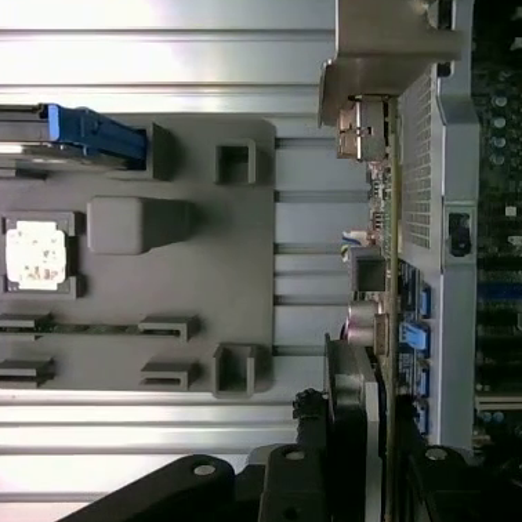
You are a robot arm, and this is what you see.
Input: the processor chip at (36, 253), width
Use cm. Answer in a sentence.
Output: The physical width of the processor chip at (36, 253) comes out to 4.5 cm.
